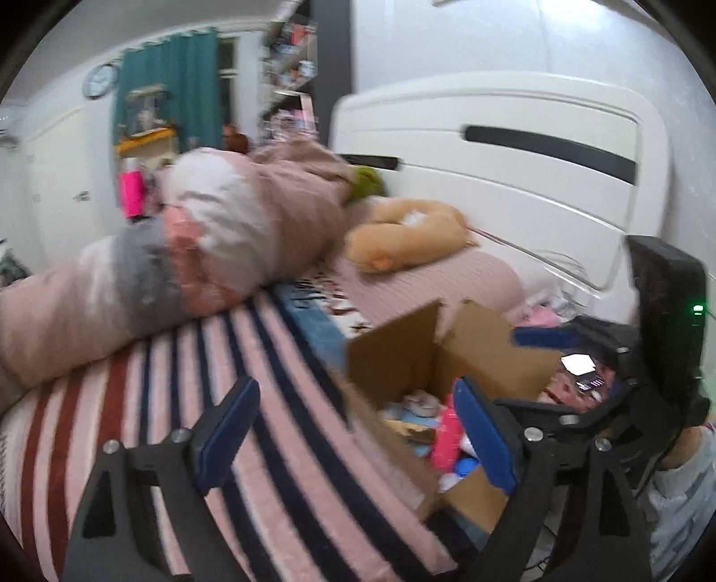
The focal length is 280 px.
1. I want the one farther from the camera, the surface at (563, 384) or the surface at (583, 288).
The surface at (583, 288).
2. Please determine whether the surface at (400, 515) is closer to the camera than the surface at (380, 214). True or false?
True.
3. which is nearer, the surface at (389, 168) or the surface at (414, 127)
The surface at (414, 127).
